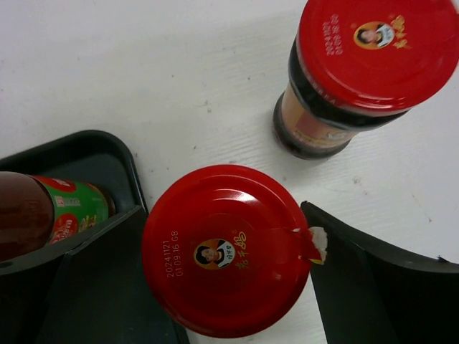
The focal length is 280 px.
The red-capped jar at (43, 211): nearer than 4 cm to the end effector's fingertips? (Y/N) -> N
